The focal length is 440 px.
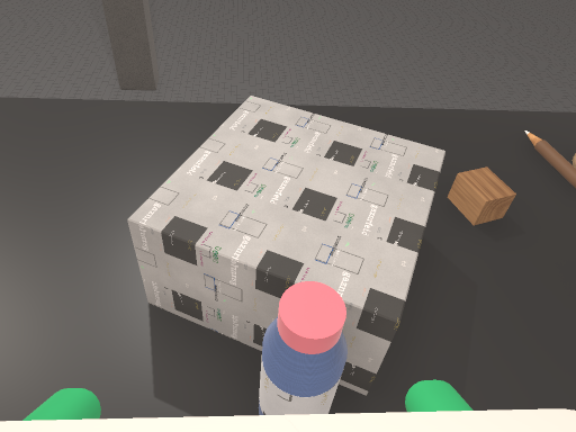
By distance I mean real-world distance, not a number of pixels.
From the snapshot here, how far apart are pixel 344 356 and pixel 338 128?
0.184 metres

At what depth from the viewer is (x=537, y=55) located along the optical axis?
218.8 cm

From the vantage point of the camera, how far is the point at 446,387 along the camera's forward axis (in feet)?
0.357

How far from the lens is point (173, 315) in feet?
1.016

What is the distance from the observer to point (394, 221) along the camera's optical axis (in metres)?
0.271

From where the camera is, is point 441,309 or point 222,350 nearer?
point 222,350

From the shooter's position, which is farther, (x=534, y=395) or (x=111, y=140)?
(x=111, y=140)

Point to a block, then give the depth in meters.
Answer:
(480, 196), 0.382 meters

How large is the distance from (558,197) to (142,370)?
0.408 m

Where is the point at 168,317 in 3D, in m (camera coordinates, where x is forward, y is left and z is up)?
(0.308, 0.083, -0.071)

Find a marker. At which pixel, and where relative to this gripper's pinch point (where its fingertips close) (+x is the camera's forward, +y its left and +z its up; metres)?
(554, 159), offset (0.351, -0.289, 0.108)

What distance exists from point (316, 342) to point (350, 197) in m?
0.119

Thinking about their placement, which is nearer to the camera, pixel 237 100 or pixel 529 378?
pixel 529 378

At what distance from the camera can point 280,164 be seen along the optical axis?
0.302 m

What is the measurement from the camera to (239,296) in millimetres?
262

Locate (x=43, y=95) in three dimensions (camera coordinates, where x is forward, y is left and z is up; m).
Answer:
(1.604, 0.886, 0.438)

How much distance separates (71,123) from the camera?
46.4 centimetres

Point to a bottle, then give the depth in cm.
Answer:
[303,352], 19.4 cm

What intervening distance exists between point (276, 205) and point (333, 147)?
7.6cm

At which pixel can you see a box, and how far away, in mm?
(289, 226), 261 mm

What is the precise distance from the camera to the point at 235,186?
0.283 m
